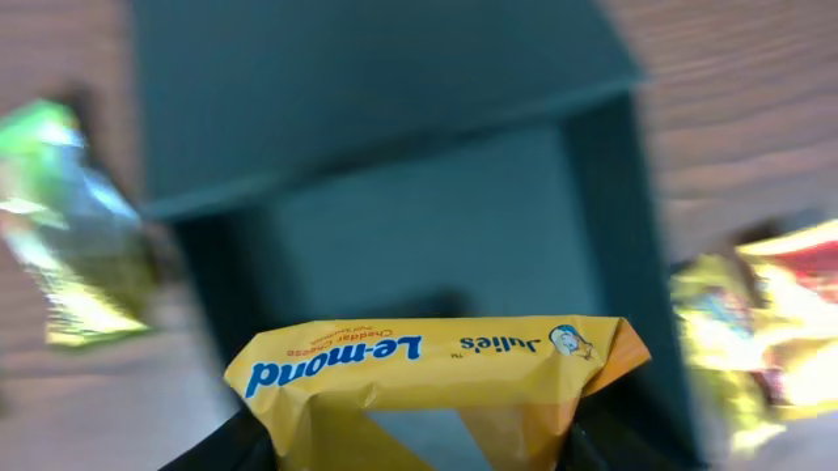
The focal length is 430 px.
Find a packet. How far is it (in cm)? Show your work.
Location: (409, 394)
Endpoints: (244, 399), (595, 392)
Size in pixels = sqrt((595 - 244)**2 + (399 - 392)**2) = 351 px
Actual size ~ 5.6 cm
Distance from the camera = focal length * actual size / size in pixels = 430 * 5.6 / 351 = 6.9 cm
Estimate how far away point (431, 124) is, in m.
0.162
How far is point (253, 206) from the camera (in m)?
0.232
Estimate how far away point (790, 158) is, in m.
0.274
